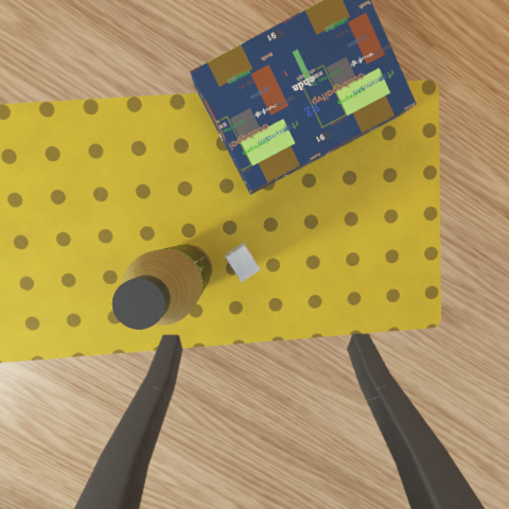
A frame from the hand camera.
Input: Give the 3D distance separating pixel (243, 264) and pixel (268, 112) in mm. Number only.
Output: 150
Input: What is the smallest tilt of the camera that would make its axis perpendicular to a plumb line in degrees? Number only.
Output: 84
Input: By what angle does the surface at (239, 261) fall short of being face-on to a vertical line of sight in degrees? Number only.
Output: 0
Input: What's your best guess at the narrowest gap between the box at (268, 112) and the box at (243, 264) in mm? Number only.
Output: 52
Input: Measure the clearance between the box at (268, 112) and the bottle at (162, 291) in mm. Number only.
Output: 80
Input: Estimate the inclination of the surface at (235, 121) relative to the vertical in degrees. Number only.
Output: 90
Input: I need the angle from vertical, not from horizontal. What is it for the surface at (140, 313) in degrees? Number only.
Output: 90
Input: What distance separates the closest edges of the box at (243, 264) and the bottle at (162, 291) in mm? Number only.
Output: 21
